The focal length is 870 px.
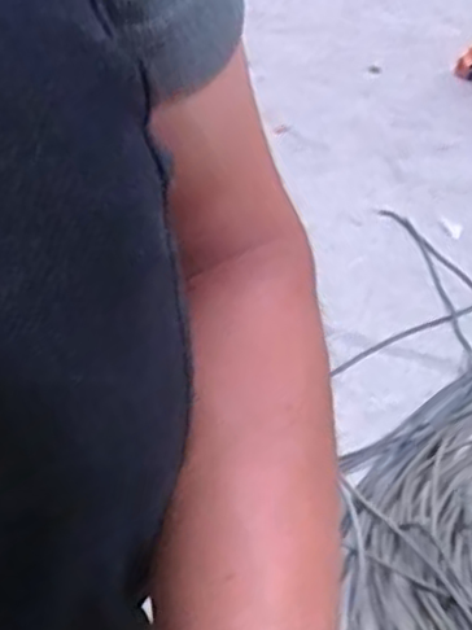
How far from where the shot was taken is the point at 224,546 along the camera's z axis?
0.242 m

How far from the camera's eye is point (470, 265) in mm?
941

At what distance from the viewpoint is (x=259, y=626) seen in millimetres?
227

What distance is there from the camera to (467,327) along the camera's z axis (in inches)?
33.71

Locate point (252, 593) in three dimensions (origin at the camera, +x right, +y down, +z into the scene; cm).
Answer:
(0.4, 7.7, 23.4)

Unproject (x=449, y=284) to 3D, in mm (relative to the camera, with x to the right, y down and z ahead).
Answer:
(229, -33, 924)

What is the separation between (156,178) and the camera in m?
0.191

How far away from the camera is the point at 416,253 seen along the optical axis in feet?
3.229

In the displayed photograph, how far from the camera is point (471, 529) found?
61.8 centimetres

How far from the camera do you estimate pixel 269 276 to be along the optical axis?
296 millimetres

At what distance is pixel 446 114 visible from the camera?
1.351 m
